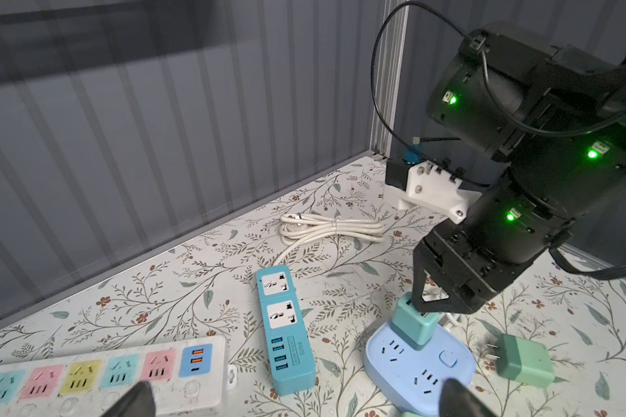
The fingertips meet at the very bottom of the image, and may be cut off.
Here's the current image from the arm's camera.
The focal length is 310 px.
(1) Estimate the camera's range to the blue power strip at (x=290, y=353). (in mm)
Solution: 349 millimetres.
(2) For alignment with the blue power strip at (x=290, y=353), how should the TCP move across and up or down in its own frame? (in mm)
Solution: Left by 3 millimetres; down by 194 millimetres.
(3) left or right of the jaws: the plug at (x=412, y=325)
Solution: Right.
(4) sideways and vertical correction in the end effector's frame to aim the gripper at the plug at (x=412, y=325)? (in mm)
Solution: Right by 128 millimetres; down by 153 millimetres.
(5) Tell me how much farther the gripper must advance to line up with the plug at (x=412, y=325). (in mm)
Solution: 185 millimetres.
